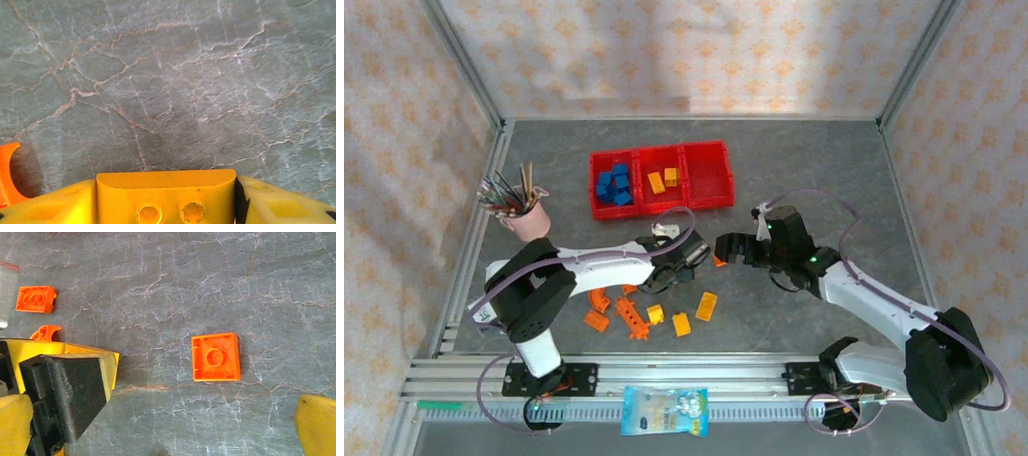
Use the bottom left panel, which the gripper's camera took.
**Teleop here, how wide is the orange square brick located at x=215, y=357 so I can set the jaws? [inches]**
1.3

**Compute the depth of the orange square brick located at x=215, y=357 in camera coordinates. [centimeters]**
18.5

